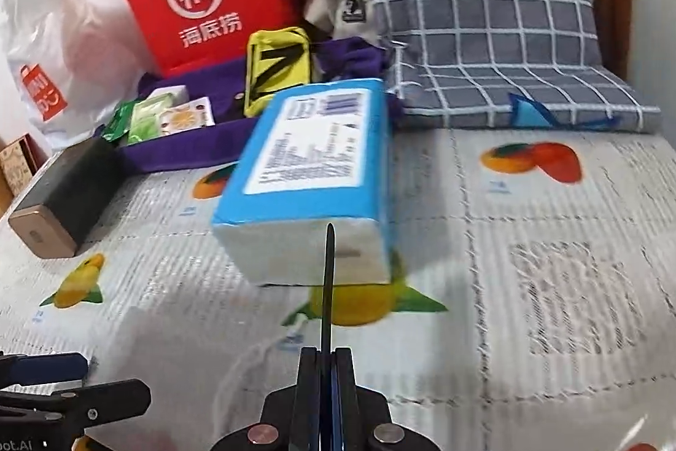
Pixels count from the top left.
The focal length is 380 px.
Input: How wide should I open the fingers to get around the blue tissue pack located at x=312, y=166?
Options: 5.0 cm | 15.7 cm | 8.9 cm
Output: 8.9 cm
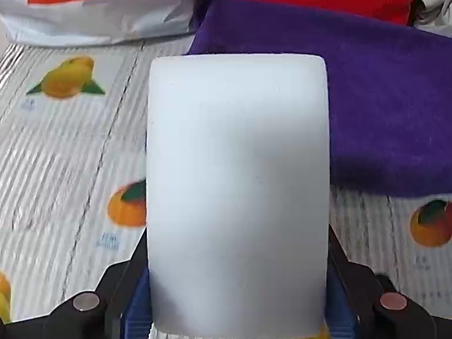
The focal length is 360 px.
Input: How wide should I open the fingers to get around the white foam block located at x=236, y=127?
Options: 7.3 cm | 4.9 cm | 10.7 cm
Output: 4.9 cm
